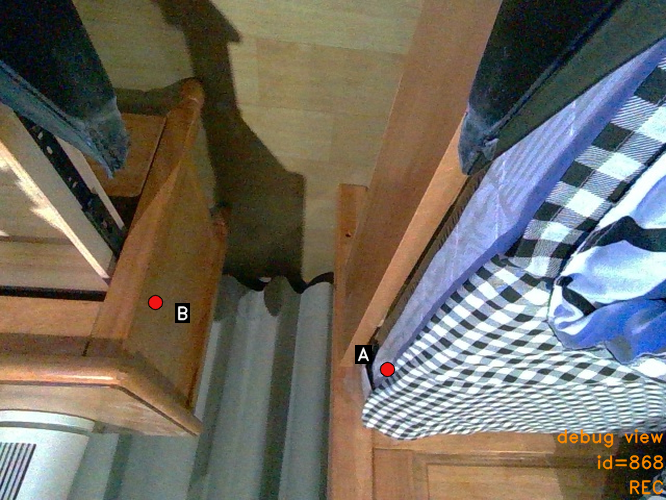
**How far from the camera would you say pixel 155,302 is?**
51.3 cm

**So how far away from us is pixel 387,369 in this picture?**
46.7 cm

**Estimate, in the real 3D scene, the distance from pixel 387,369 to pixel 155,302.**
29.3 cm

